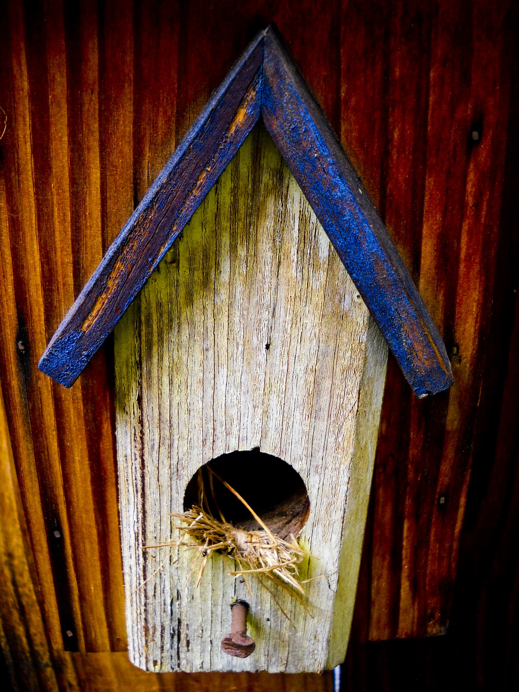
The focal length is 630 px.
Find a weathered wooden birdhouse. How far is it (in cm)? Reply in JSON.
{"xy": [248, 377], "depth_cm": 17.6}
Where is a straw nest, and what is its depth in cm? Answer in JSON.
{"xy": [240, 546], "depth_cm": 19.7}
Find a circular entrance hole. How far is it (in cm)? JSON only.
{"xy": [255, 490], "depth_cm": 24.6}
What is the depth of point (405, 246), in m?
0.19
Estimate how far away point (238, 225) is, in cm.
16.4
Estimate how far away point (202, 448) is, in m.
0.18
